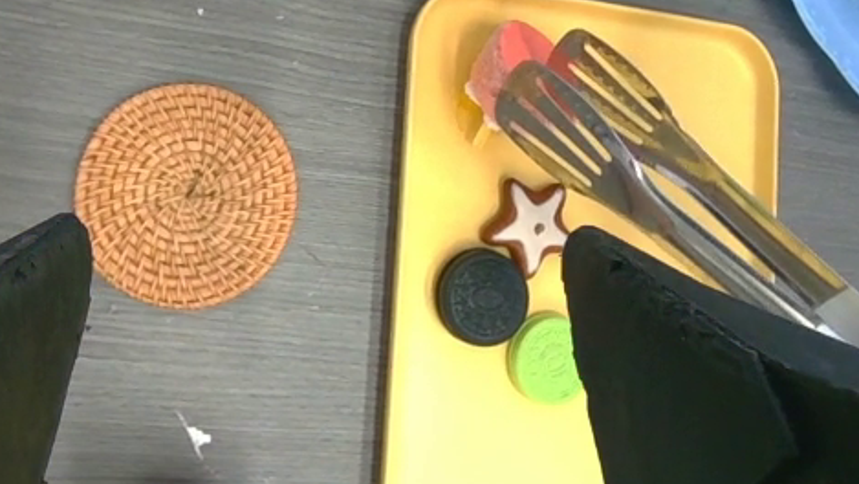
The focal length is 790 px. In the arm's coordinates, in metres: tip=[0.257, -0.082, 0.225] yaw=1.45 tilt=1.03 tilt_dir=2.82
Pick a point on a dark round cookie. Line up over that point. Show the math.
Dark round cookie: pixel (482, 288)
Where the gripper would land: (179, 243)
Offset right in the image ~ 0.140 m
Offset up in the image ~ -0.021 m
Image right, in the arm's axes = (cos(yaw), sin(yaw)) = (cos(1.45), sin(1.45)) = (0.121, 0.993)
Image up, in the arm's axes = (-sin(yaw), cos(yaw)) = (-0.993, 0.121)
Move = offset right * image right + offset up * image up = 0.140 * (0.121, 0.993) + (-0.021) * (-0.993, 0.121) = (0.038, 0.136) m
Target = tip + move = (0.257, -0.082) + (0.038, 0.136) = (0.295, 0.054) m
Length of the move = sqrt(0.038**2 + 0.136**2) = 0.141 m
Lined up already (within 0.02 m)? 0.141 >= 0.02, so no
